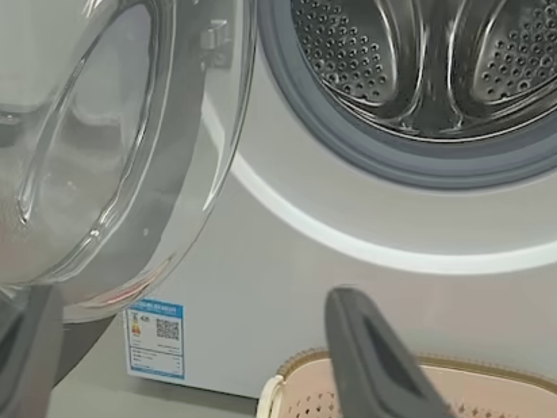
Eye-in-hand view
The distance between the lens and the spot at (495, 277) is 64.2 cm.
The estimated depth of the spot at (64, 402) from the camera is 68.9 cm.
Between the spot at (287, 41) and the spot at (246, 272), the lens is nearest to the spot at (287, 41).
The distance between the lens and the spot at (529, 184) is 60.9 cm.
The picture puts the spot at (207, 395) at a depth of 73.2 cm.
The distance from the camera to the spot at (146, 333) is 69.7 cm.
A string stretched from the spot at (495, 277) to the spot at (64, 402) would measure 46.0 cm.
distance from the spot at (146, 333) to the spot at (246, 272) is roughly 13.4 cm
